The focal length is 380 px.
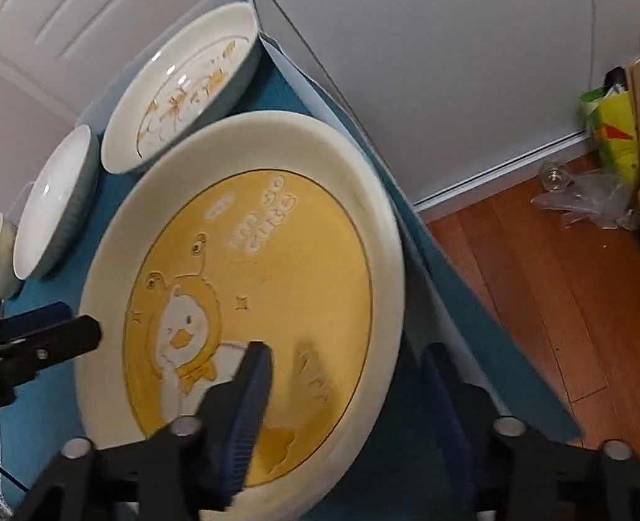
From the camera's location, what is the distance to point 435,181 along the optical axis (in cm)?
83.0

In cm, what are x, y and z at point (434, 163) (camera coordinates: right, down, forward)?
(24.1, -20.6, 76.8)

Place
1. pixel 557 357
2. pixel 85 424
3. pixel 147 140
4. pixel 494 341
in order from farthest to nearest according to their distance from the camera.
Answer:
pixel 557 357, pixel 147 140, pixel 85 424, pixel 494 341

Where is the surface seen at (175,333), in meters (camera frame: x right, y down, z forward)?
(-0.077, 0.039, 0.192)

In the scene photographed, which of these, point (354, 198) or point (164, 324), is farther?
point (164, 324)

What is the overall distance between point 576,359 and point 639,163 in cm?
42.5

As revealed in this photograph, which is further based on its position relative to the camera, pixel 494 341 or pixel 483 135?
pixel 483 135

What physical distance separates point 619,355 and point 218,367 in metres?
0.800

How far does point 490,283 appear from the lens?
2.610ft

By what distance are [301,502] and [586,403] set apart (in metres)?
0.773

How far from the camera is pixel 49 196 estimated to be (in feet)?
1.199

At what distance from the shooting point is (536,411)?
110 millimetres

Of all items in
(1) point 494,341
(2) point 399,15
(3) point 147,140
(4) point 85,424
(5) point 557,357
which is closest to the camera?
(1) point 494,341

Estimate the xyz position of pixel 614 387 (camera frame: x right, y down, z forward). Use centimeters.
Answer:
(59.2, 26.2, 57.8)

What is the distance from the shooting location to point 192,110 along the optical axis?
0.269 metres

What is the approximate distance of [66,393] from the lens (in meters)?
0.239

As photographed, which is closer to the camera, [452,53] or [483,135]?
[452,53]

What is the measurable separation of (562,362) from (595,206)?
1.147ft

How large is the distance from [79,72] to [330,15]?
109.6 centimetres

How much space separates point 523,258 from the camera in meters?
0.776

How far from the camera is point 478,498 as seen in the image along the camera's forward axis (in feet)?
0.210

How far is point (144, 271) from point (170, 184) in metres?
0.055

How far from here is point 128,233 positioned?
0.213 meters
